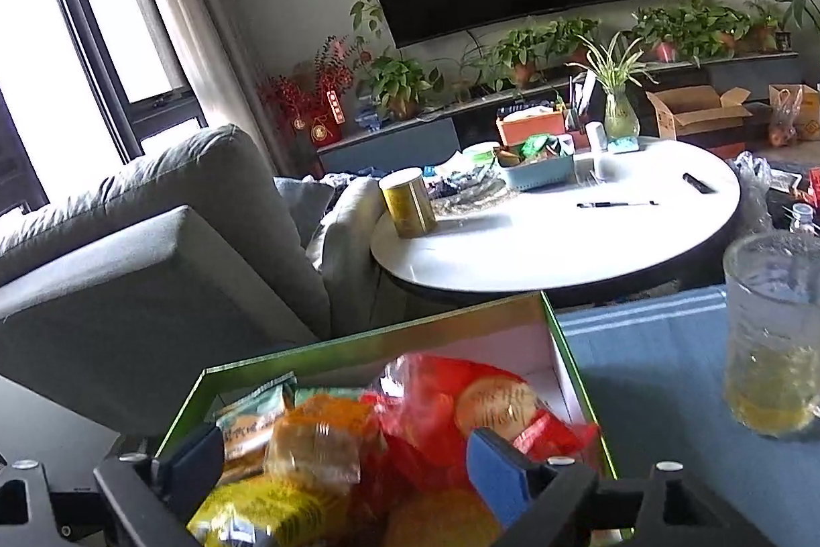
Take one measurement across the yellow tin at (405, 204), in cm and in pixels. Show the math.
Actual span ≈ 8.1 cm
Edges: (388, 210), (428, 197)
Span in the image = √((428 − 388)² + (210 − 197)²) = 42 px
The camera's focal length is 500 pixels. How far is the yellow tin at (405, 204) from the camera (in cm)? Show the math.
Depth = focal length × actual span ÷ span in the image = 500 × 8.1 ÷ 42 = 96.4 cm
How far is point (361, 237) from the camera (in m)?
0.94
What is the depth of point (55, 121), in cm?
144.7
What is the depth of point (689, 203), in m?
0.67
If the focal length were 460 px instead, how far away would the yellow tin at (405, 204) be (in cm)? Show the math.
Depth = focal length × actual span ÷ span in the image = 460 × 8.1 ÷ 42 = 88.7 cm
